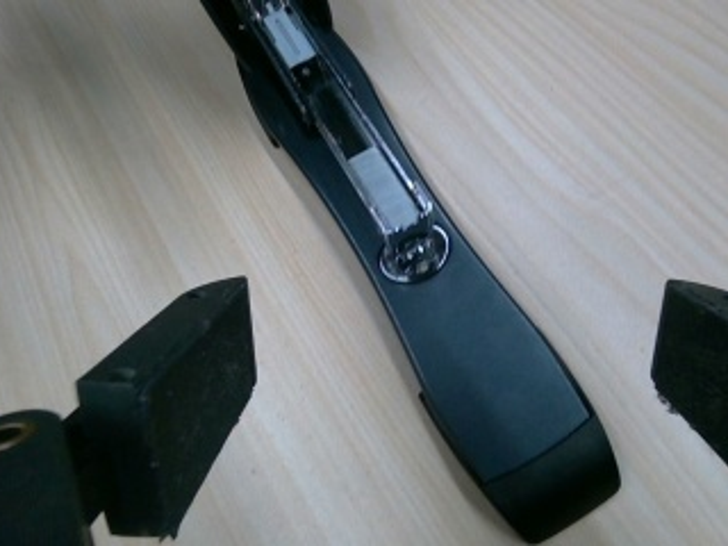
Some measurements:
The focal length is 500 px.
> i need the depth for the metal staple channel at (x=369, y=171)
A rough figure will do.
Approximately 0.17 metres.
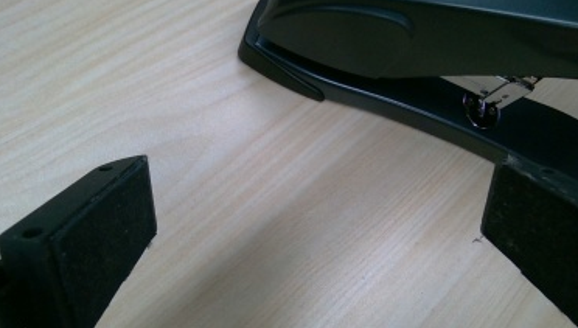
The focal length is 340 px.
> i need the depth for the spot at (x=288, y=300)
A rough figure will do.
Approximately 0.15 metres.
